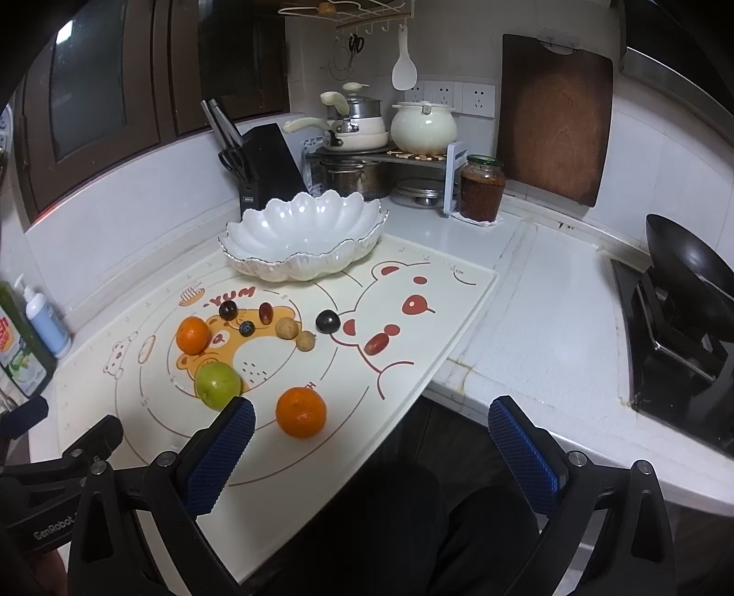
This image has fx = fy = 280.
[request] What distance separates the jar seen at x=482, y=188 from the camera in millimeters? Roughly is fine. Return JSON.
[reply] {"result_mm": 526}
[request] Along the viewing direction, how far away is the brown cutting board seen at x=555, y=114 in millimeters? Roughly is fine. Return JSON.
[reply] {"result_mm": 410}
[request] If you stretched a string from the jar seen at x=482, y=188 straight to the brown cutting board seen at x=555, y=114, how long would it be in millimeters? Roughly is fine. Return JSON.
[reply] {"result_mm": 277}
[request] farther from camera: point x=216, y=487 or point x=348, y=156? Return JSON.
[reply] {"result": "point x=348, y=156"}
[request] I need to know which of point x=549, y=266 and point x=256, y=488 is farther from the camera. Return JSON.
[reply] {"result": "point x=549, y=266"}
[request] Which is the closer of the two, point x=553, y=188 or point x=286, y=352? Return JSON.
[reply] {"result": "point x=286, y=352"}
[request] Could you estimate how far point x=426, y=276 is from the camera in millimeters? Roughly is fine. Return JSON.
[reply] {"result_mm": 422}
